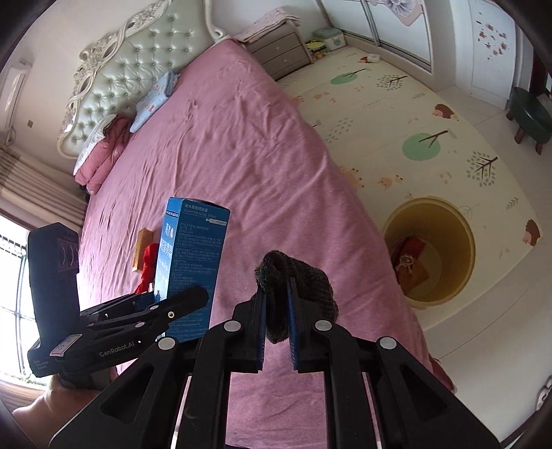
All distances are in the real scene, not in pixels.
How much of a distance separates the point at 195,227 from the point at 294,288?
91 mm

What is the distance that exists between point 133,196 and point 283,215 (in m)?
0.734

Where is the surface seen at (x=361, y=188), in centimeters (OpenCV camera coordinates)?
(36.6, -18.5, 83.3)

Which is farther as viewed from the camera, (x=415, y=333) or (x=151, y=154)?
(x=151, y=154)

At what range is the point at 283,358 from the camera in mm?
256

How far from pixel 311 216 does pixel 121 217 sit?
84.7 cm

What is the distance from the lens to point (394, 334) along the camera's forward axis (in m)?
0.210

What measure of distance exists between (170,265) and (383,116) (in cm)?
116.4

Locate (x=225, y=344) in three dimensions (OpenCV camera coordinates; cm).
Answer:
(-1.8, 4.0, 6.7)

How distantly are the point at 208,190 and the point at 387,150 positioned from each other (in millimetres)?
807

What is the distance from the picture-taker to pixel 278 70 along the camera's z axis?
1.340 m

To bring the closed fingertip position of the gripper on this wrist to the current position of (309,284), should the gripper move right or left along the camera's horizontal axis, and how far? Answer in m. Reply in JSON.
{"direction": "right", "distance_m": 0.021}

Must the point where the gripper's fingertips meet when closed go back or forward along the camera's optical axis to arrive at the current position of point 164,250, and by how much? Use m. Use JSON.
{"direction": "forward", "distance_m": 0.030}

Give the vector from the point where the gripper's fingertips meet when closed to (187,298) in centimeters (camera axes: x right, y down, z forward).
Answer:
(-7.0, 1.5, 2.2)

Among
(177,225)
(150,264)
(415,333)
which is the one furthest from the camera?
(150,264)

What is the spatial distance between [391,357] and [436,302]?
0.488 m

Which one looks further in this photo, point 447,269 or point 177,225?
point 447,269

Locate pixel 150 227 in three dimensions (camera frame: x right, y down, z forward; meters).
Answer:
(-0.376, -0.013, 0.564)

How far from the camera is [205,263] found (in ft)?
0.544

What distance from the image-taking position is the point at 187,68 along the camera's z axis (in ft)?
3.992

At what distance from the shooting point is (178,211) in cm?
14.7

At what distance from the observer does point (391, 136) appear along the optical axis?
0.830 meters

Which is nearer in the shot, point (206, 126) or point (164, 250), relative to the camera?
point (164, 250)

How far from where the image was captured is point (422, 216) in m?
0.530

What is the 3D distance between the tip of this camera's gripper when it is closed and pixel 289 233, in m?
0.205

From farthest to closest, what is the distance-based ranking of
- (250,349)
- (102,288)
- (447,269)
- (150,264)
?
(102,288), (447,269), (150,264), (250,349)

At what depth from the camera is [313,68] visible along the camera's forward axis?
1.291 meters
